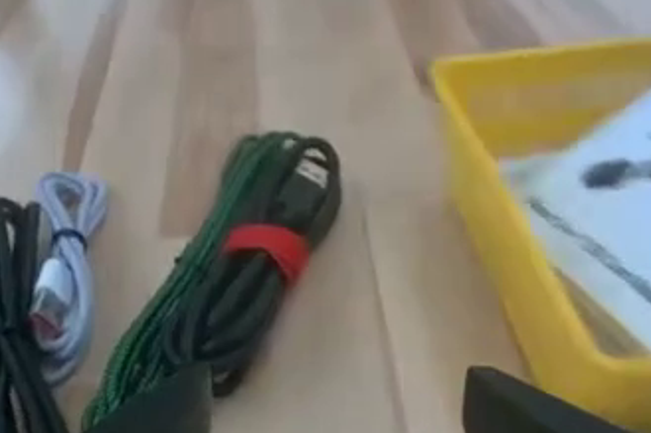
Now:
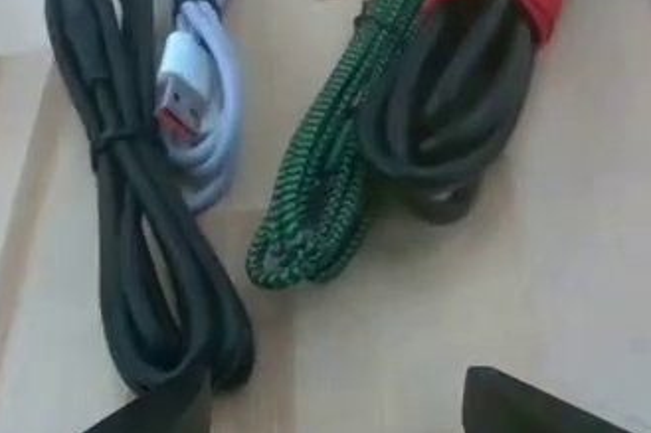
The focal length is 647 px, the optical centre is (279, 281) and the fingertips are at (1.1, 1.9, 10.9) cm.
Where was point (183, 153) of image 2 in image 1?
[47, 343]
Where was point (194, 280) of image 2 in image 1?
[43, 432]
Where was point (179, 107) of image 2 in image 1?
[47, 312]
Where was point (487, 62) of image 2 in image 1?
[248, 295]
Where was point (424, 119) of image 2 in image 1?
[206, 329]
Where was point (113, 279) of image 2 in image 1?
out of view
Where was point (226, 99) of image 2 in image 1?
[80, 308]
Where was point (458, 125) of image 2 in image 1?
[226, 334]
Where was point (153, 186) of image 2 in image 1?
[21, 366]
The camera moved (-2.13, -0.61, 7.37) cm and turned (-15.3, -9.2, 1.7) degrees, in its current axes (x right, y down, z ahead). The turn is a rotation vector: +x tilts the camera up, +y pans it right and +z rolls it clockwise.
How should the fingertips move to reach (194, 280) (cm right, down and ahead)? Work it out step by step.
Match in image 1: (43, 432)
Lens distortion: small, but the point shifts too little to triangulate reliably
Depth by eye ~ 13.7 cm
Right of the camera = (x - centre x) * depth / focal length = (194 - 279) * 13.7 / 647 = -1.8 cm
Down from the camera = (y - centre y) * depth / focal length = (280 - 281) * 13.7 / 647 = 0.0 cm
Offset = (right, down, depth) - fingertips = (-1.8, 0.0, 13.7) - (1.1, 1.9, 10.9) = (-2.9, -1.9, 2.8) cm
Between the fingers? no
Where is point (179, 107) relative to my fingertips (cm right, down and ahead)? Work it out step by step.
Match in image 1: (47, 312)
Lens distortion: small
With the camera's turn undone = (47, 312) rotated by (15.3, 9.2, -1.7) degrees = (154, 144)
Disparity in y = 144 - 107 = 37 px
Pixels from centre = 144 - 281 = -137 px
Depth = (focal length * move down - pixels from centre * move ahead) / disparity = (647 * (-0.61) - (-137) * 7.37) / 37 = (-394.67 - (-1009.69)) / 37 = 615.02 / 37 = 16.6 cm
Right of the camera = (x - centre x) * depth / focal length = (179 - 279) * 16.6 / 647 = -2.6 cm
Down from the camera = (y - centre y) * depth / focal length = (107 - 281) * 16.6 / 647 = -4.5 cm
Offset = (right, down, depth) - fingertips = (-2.6, -4.5, 16.6) - (1.1, 1.9, 10.9) = (-3.7, -6.4, 5.7) cm
Between the fingers? no
